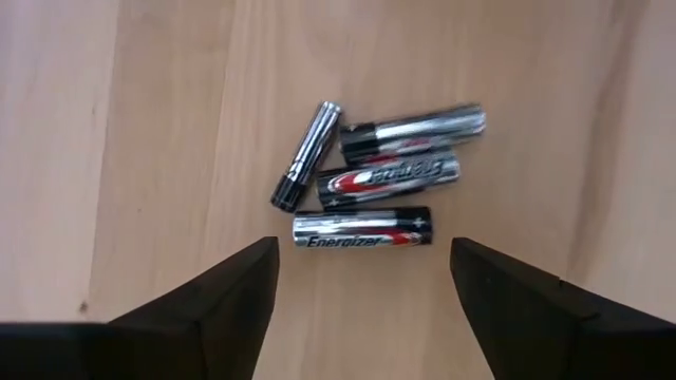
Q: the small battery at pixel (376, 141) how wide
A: 1.3 centimetres
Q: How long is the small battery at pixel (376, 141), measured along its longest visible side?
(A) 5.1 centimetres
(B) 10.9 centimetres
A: A
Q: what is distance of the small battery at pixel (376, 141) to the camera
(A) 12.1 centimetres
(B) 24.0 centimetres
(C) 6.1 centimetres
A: A
